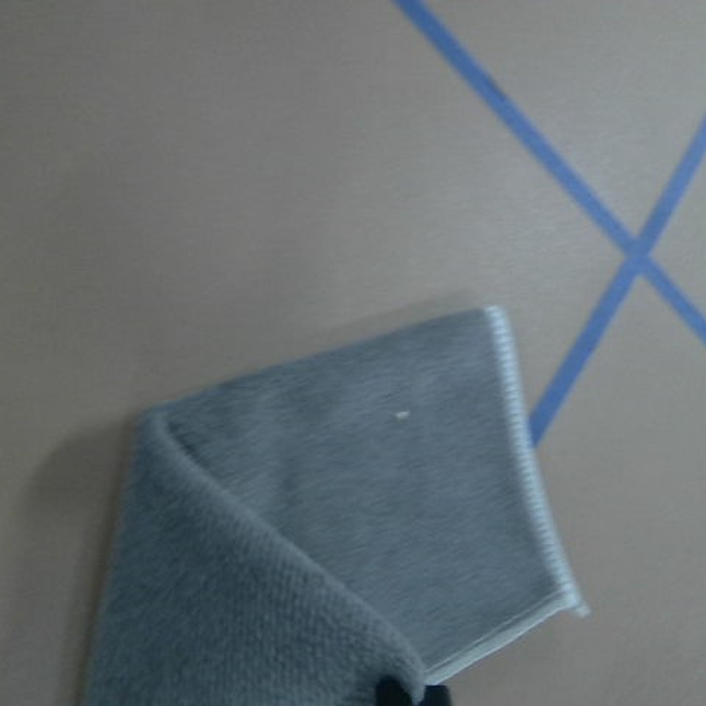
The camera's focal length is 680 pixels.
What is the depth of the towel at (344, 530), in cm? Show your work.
Real size ≈ 16.2 cm
Edges: (104, 595), (540, 479)
Size in the image = √((540 - 104)² + (595 - 479)²) = 451 px
Depth = focal length × real size / size in the image = 680 × 16.2 / 451 = 24.4 cm
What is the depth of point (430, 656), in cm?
23.7
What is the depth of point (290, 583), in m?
0.178
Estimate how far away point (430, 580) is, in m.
0.241
